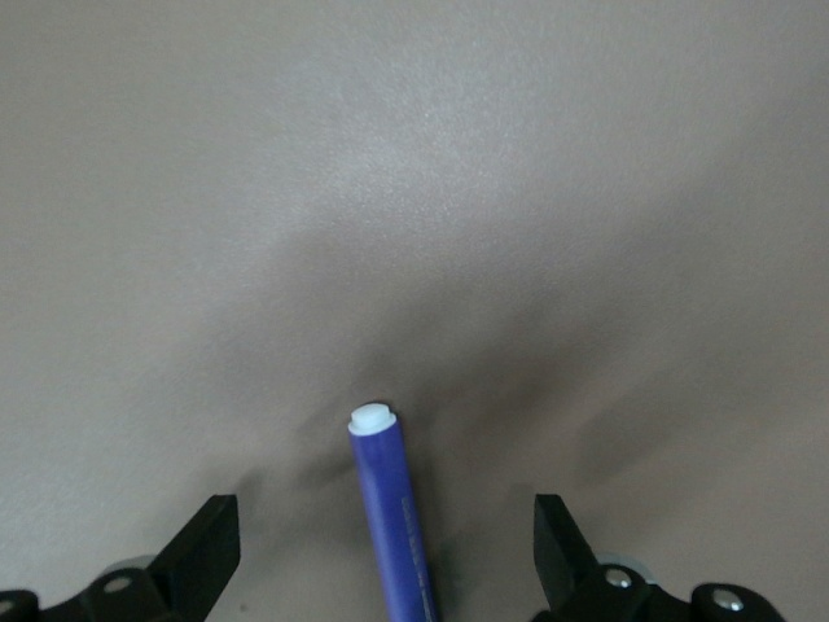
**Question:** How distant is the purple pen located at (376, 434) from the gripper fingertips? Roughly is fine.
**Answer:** 3 cm

